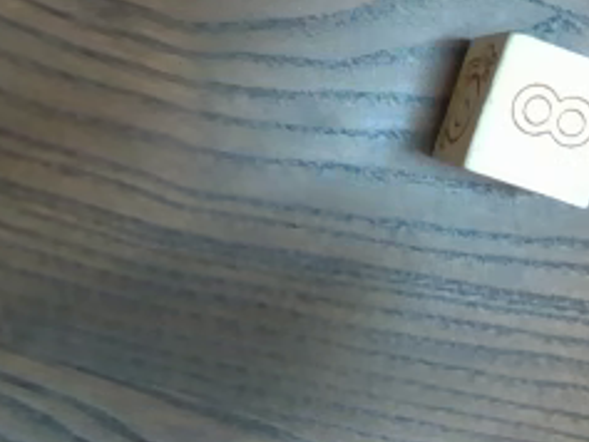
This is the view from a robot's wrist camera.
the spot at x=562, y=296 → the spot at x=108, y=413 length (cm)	12
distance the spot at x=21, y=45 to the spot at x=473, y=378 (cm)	14
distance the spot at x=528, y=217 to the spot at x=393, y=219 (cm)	3
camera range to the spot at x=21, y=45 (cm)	19
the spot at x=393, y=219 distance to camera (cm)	20
